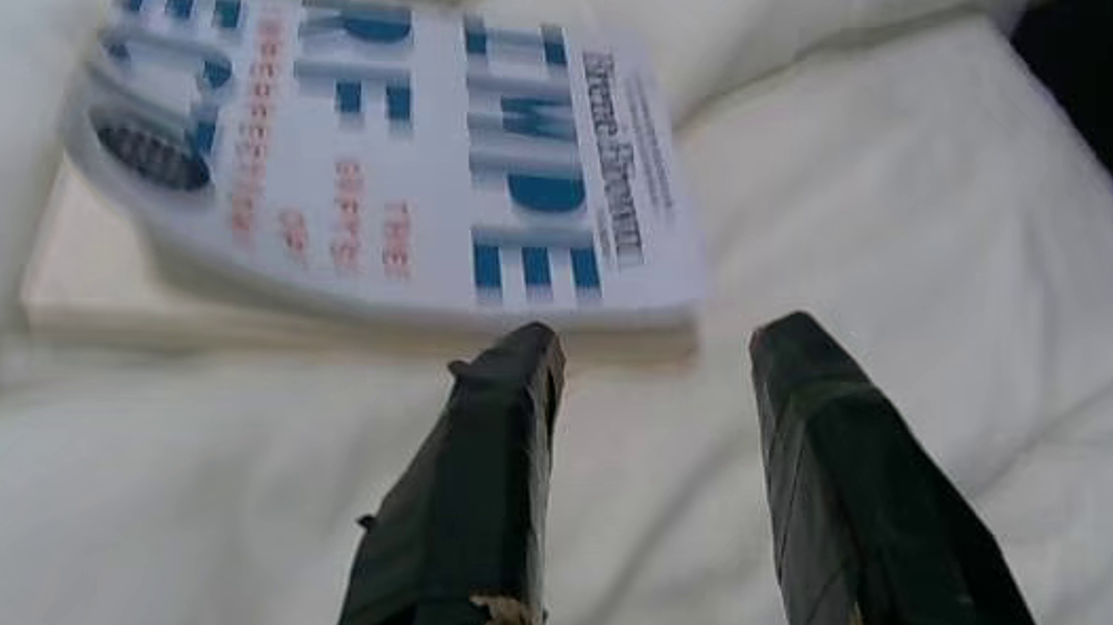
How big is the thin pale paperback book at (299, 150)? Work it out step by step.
Physical span ≈ 19.7 cm
Edges: (64, 147), (674, 157)
Apparent span = √((674 − 64)² + (157 − 147)²) = 610 px
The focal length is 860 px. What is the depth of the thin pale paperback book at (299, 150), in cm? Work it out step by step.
Depth = focal length × physical span / apparent span = 860 × 19.7 / 610 = 27.8 cm
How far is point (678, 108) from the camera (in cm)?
35.2
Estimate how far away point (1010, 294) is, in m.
0.327
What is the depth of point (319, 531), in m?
0.220
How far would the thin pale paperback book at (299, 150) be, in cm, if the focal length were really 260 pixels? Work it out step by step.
Depth = focal length × physical span / apparent span = 260 × 19.7 / 610 = 8.4 cm
